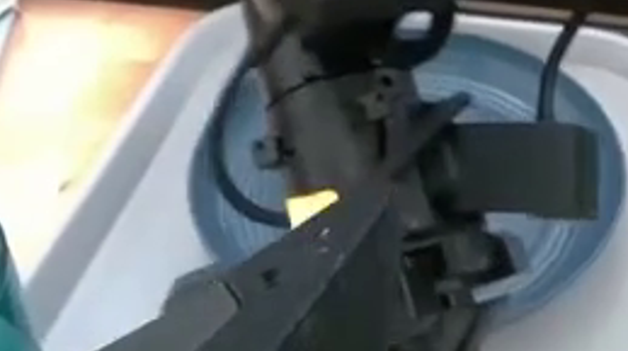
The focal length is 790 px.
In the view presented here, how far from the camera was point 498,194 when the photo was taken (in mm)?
257

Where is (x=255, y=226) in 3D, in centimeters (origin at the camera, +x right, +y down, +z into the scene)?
(-2.9, 2.7, 46.1)

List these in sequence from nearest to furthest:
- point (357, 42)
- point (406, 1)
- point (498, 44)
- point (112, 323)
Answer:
point (406, 1), point (357, 42), point (112, 323), point (498, 44)

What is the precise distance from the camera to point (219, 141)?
0.49 metres

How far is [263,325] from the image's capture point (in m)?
0.07

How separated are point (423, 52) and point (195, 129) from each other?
0.28 metres

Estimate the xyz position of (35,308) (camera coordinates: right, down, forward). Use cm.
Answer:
(-13.4, 6.4, 43.9)

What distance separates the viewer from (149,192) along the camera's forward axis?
0.50 metres

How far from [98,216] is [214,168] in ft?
0.22

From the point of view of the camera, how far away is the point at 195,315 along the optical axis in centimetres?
7.3

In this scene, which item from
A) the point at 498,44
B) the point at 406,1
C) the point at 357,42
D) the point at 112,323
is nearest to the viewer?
the point at 406,1

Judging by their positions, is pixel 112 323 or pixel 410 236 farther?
pixel 112 323

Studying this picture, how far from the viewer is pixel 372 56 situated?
26.5cm

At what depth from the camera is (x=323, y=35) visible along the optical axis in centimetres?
25.0

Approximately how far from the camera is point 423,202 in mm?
262

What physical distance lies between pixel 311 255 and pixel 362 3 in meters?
0.15

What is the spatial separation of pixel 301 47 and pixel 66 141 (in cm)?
31.3

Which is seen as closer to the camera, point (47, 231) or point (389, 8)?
point (389, 8)

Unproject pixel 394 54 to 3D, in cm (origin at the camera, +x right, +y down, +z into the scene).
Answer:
(2.8, -4.1, 26.8)

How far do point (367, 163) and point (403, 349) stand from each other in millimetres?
61

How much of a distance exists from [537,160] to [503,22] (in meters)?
0.32

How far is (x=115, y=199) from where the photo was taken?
488 millimetres

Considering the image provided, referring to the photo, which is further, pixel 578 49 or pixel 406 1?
pixel 578 49
